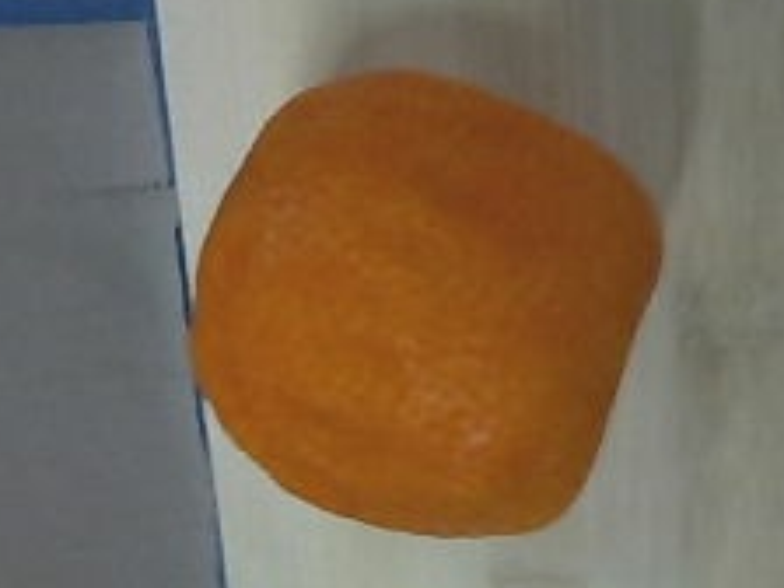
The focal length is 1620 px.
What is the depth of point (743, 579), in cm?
31.9
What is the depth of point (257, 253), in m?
0.236
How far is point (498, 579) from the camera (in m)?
0.325
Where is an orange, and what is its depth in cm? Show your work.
Pixel: (432, 264)
Opposite edges: (344, 511), (486, 93)
Span in the image = √((486 - 344)² + (511 - 93)²) = 441 px
True span ≈ 6.8 cm
Distance = focal length · true span / span in the image = 1620 · 6.8 / 441 = 25.0 cm
